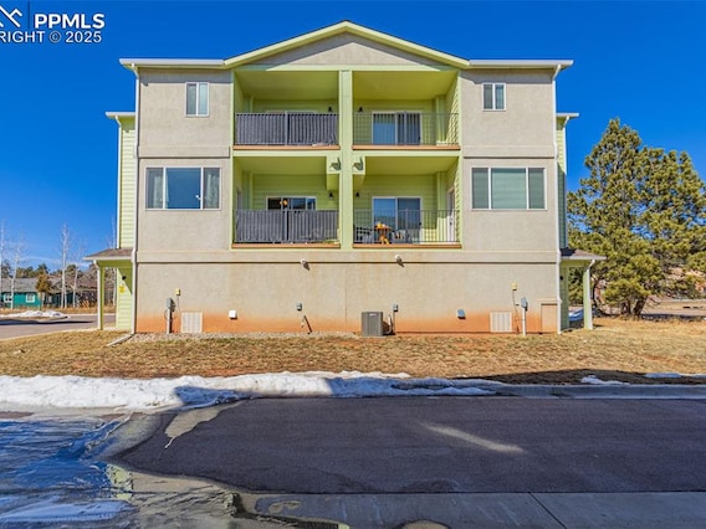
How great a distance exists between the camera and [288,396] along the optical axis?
312 inches

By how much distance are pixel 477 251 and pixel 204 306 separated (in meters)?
8.77

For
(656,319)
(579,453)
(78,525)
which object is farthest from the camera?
(656,319)

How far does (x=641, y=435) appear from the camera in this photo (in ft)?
19.1

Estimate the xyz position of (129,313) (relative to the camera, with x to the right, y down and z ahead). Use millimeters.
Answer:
(-8411, 1849, 18000)

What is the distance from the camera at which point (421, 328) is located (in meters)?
15.2

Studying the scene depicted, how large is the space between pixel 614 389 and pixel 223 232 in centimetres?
1141

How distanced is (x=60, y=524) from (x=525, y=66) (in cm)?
1665

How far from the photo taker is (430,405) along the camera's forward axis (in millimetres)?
7309

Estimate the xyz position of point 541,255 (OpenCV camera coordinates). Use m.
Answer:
(5.97, -0.30, 15.34)

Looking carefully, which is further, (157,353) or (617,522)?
(157,353)

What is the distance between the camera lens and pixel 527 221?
50.7 ft

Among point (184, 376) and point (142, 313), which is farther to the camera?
point (142, 313)

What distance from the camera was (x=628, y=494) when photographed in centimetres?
412

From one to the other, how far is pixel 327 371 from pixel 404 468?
523cm

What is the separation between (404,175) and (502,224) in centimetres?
419

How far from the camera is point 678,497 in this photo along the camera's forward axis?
4087mm

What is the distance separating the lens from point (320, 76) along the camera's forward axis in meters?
16.1

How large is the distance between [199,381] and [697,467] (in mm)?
7202

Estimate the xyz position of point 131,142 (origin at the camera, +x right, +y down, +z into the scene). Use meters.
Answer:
(-8.34, -4.60, 17.94)

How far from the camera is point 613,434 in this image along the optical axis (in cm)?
588

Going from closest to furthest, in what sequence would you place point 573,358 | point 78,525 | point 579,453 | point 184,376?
1. point 78,525
2. point 579,453
3. point 184,376
4. point 573,358

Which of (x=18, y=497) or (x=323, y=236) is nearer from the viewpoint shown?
(x=18, y=497)
